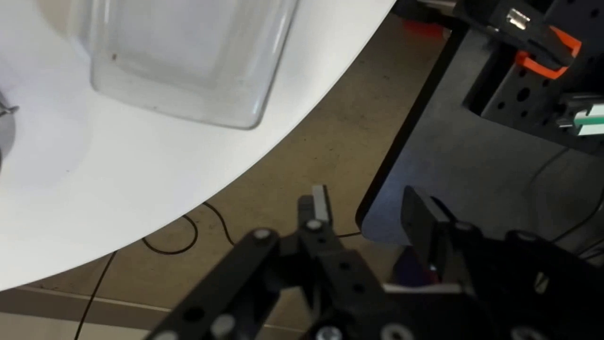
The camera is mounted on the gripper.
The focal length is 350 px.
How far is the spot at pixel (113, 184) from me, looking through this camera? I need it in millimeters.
252 millimeters
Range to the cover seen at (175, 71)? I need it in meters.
0.223 meters
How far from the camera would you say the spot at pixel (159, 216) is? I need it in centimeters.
27.4 centimeters
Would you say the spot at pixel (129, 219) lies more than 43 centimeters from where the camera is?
no
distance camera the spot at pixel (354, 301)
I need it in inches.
3.3 inches
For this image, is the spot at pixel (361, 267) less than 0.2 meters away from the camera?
yes
